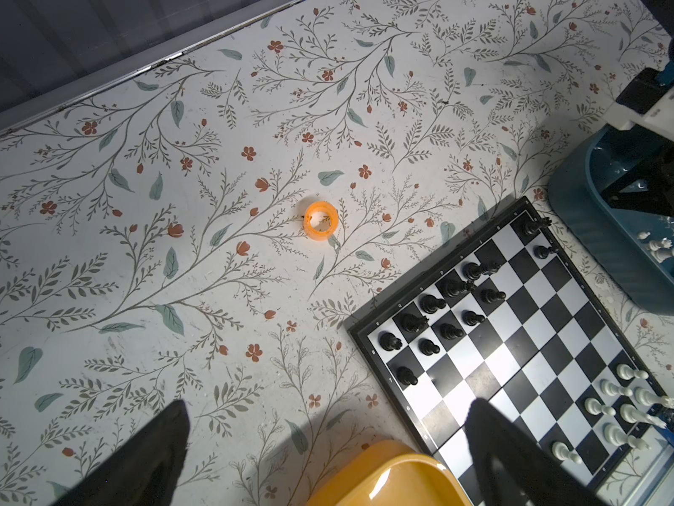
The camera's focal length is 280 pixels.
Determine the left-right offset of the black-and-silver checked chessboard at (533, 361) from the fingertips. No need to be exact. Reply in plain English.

Roughly 24 centimeters to the right for the black-and-silver checked chessboard at (533, 361).

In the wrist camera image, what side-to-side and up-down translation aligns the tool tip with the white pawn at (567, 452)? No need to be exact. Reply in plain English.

Roughly 26 centimeters to the right and 22 centimeters down.

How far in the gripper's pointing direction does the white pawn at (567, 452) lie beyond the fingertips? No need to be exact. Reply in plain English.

Around 12 centimeters to go.

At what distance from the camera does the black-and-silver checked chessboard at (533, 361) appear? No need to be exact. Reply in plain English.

Close to 32 centimeters.

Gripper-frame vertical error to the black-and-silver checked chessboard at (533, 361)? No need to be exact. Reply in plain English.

The gripper's vertical error to the black-and-silver checked chessboard at (533, 361), expressed in its own frame, is 16 centimeters down.

